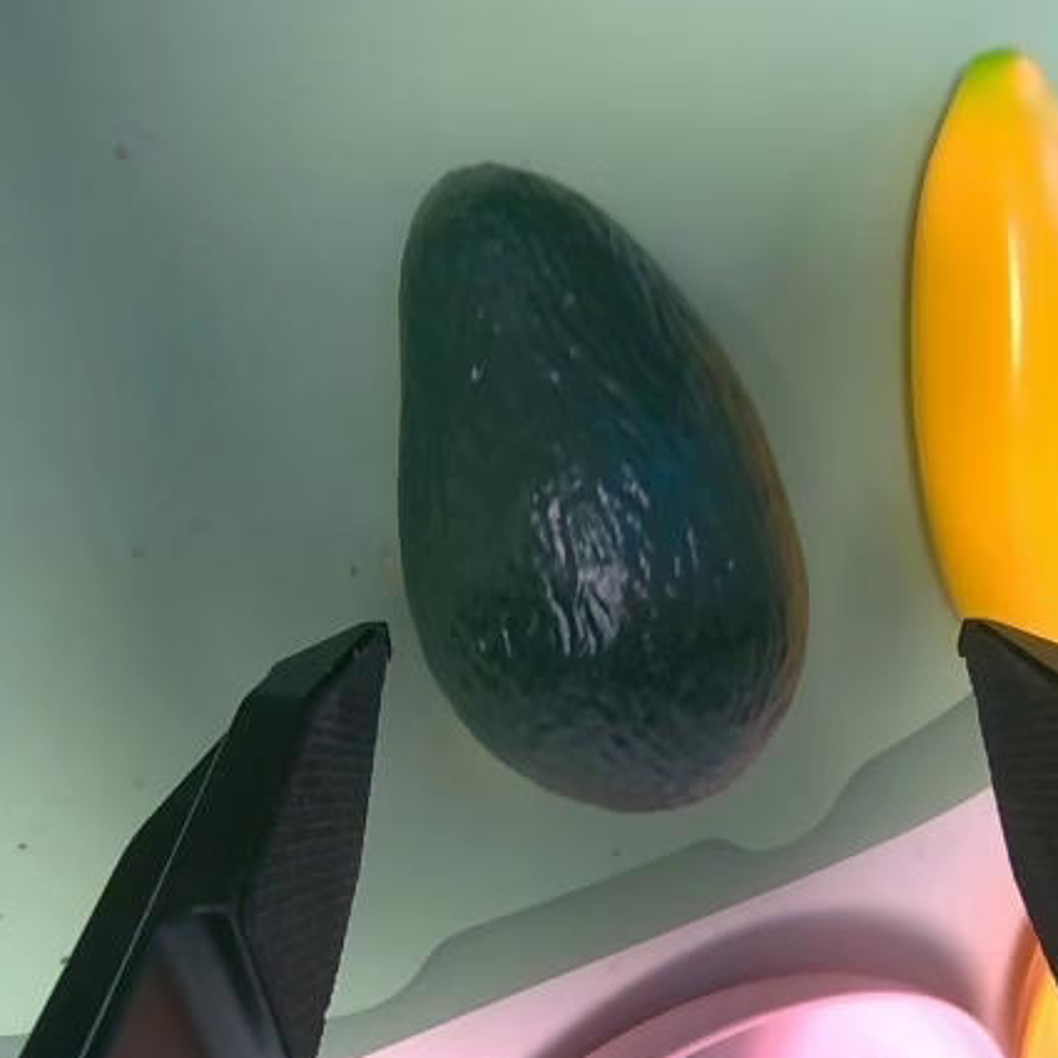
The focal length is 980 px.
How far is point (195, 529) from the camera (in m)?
0.148
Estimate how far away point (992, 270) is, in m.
0.176
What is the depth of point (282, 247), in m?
0.139
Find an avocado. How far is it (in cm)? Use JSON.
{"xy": [596, 583], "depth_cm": 12.8}
